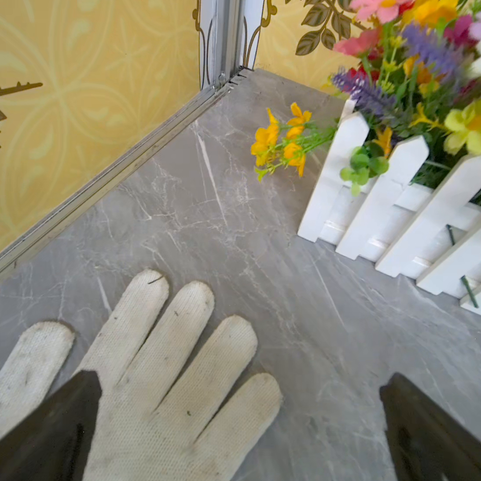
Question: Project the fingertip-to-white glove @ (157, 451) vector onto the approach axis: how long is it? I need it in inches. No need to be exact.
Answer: around 1 inch

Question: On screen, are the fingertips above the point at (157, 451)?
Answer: yes

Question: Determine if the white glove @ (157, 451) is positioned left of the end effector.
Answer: yes

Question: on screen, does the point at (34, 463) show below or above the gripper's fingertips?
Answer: below

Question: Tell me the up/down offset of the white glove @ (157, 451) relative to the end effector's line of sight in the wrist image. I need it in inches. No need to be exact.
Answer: 4 inches down

